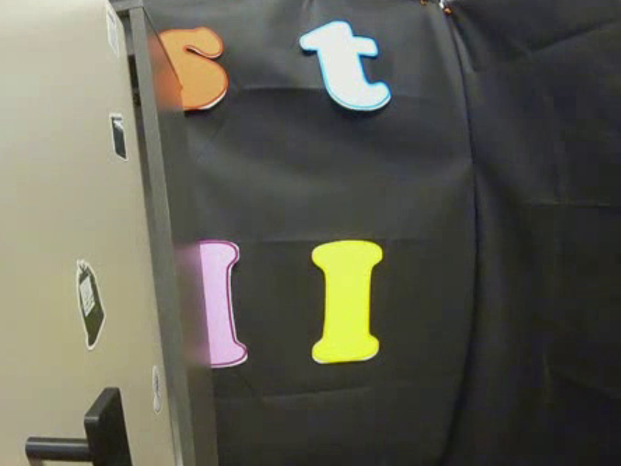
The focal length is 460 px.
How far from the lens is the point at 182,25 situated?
0.91m

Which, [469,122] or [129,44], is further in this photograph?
[469,122]

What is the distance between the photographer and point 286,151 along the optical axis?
3.151 ft

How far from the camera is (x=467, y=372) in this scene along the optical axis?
40.81 inches

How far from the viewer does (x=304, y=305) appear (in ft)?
3.19

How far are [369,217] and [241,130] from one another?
34.1 centimetres

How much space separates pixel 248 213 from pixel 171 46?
1.481 feet

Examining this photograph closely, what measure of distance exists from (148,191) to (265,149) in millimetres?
548

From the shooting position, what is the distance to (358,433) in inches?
39.53

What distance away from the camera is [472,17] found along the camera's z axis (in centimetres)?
98.8

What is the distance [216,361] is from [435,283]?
21.07 inches

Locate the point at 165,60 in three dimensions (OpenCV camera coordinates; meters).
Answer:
(-0.167, -0.263, 0.540)

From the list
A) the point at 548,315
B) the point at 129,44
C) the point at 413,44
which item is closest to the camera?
the point at 129,44

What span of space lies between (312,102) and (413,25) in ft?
1.28

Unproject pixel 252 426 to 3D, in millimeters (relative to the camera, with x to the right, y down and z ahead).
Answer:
(-112, 497, 949)

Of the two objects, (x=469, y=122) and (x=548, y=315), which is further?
(x=469, y=122)

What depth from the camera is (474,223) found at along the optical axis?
1.05 metres

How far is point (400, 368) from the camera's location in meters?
1.02

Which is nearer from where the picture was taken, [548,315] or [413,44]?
[548,315]

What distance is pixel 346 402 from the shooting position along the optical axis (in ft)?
3.27

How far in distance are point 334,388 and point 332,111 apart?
69.8 centimetres

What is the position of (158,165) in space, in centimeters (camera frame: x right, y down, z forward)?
(-14.2, -7.8, 42.4)

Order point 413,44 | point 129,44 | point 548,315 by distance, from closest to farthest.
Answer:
point 129,44, point 548,315, point 413,44
